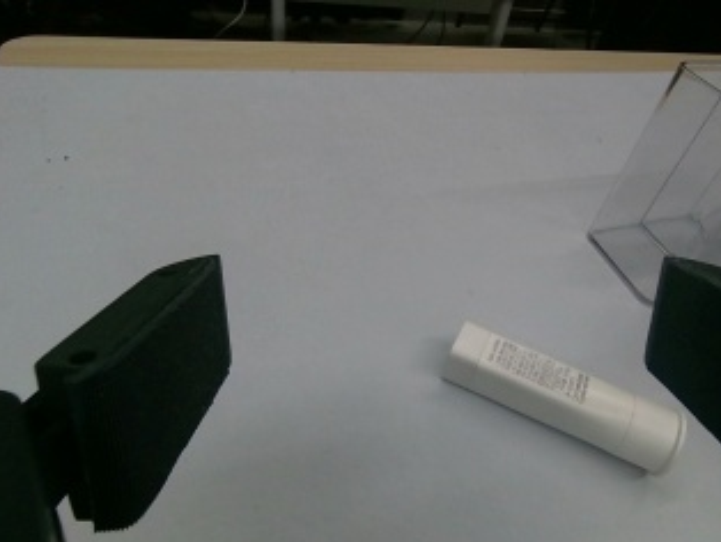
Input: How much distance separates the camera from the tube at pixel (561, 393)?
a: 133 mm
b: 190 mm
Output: b: 190 mm
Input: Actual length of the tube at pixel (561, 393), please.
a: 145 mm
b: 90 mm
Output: b: 90 mm
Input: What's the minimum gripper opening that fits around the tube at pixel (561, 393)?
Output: 25 mm.
